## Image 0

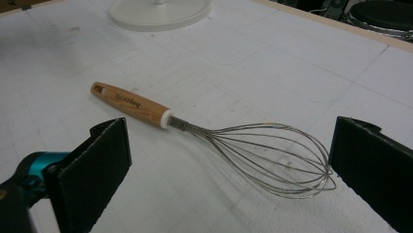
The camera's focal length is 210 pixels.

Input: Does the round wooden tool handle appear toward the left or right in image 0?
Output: Left
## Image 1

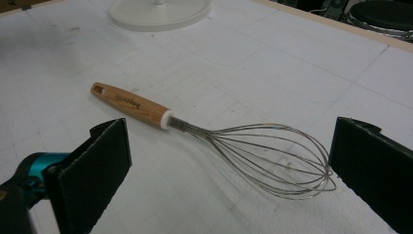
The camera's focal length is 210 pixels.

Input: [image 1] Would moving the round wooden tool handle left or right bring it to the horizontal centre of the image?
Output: Right
